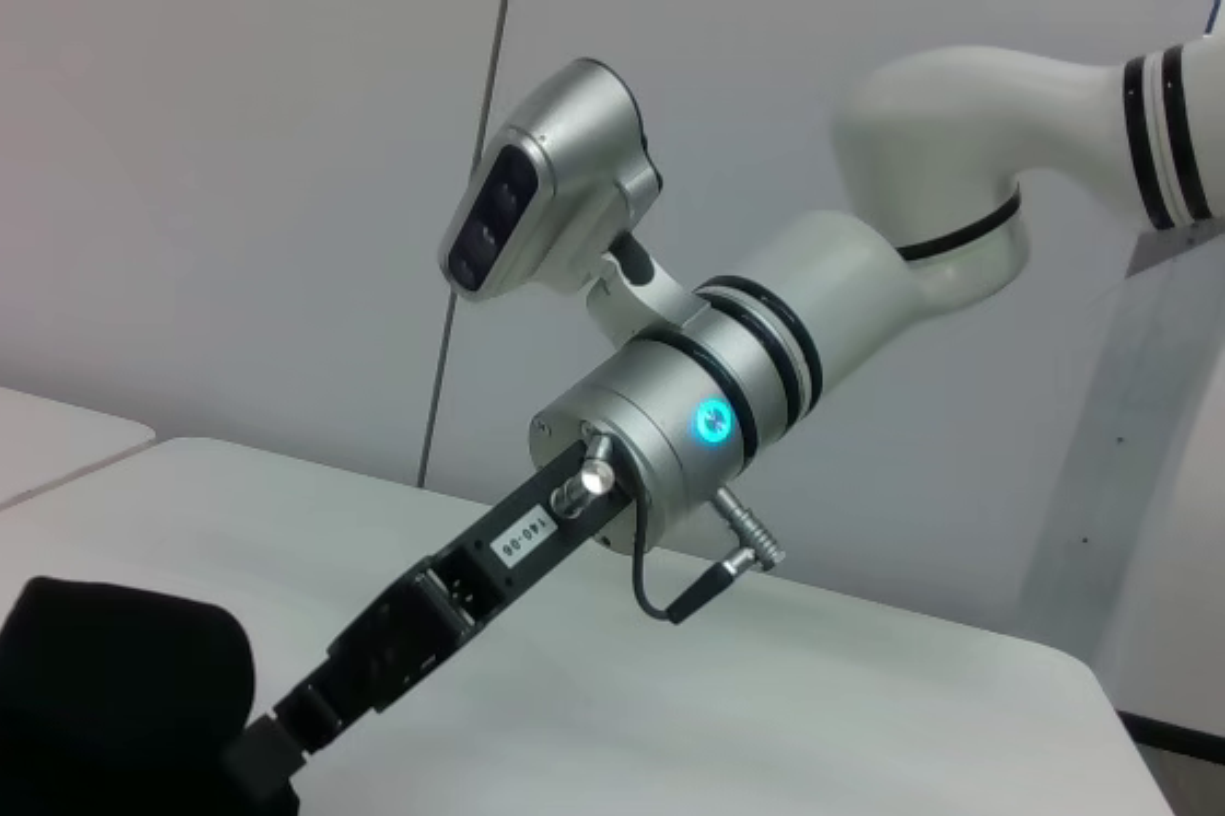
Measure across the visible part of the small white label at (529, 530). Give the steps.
Actual span ≈ 2.1 cm
Endpoints: (498, 557), (548, 515)
Span in pixels = √((548 - 498)² + (557 - 515)²) = 65 px
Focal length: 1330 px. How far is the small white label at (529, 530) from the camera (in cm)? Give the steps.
Distance from the camera = focal length × actual span / span in pixels = 1330 × 2.1 / 65 = 43.0 cm
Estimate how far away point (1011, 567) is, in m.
0.857
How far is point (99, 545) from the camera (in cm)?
67.4
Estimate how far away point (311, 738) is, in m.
0.416
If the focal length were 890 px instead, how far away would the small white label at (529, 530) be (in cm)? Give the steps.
Distance from the camera = focal length × actual span / span in pixels = 890 × 2.1 / 65 = 28.8 cm
